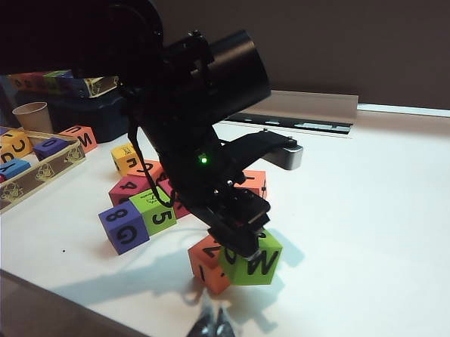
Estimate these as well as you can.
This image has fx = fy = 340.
Measured along the approach axis, the fingertips are short of the lime green block at (258, 271) by 21cm.
In this image, the depth of the orange block at (204, 253) is roughly 43cm.
To center on the orange block at (204, 253), the arm must translate left.
Measured sideways from the fingers, the position of the lime green block at (258, 271) is 2cm right.
